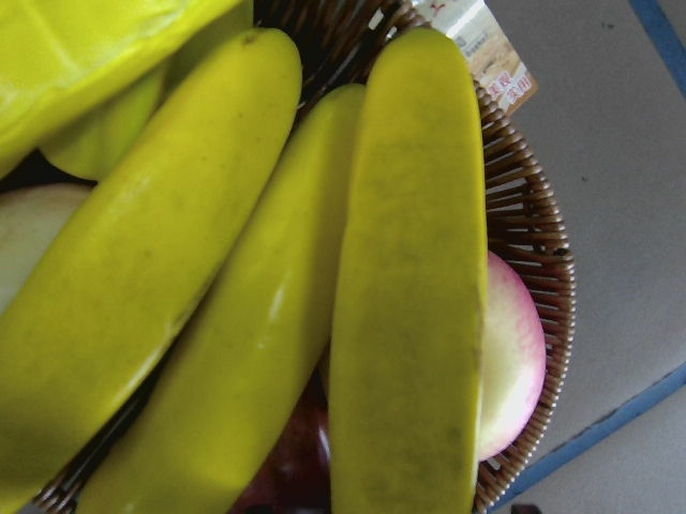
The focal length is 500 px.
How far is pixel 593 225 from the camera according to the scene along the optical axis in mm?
223

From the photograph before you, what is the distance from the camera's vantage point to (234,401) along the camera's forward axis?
12.9cm

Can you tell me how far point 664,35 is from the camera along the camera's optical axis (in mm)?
210

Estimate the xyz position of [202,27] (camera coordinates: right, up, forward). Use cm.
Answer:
(-3.9, 6.2, 13.5)

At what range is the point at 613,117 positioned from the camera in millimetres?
215

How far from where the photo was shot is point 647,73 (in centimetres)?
21.2

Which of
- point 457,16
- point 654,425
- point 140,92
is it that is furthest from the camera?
point 654,425

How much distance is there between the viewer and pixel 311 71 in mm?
189

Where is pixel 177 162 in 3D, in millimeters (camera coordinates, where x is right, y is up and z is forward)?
(-42, 23, 124)

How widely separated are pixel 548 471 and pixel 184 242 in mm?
214

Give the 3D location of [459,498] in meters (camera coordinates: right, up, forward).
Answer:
(0.027, -0.057, 0.115)

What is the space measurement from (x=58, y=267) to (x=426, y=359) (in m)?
0.089

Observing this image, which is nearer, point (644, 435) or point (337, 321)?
point (337, 321)

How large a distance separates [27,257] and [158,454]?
0.067 metres

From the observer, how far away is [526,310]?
15.4 cm

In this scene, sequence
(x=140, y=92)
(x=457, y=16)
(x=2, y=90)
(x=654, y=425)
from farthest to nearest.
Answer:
(x=654, y=425), (x=457, y=16), (x=140, y=92), (x=2, y=90)

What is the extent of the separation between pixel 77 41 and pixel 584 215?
0.204 m

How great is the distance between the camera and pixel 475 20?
0.660 ft

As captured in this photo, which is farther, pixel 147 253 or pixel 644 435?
pixel 644 435

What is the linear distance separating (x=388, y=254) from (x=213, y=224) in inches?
1.81

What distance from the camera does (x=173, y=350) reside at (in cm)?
13.4

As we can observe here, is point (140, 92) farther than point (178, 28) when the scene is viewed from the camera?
Yes

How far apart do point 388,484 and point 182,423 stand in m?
0.055
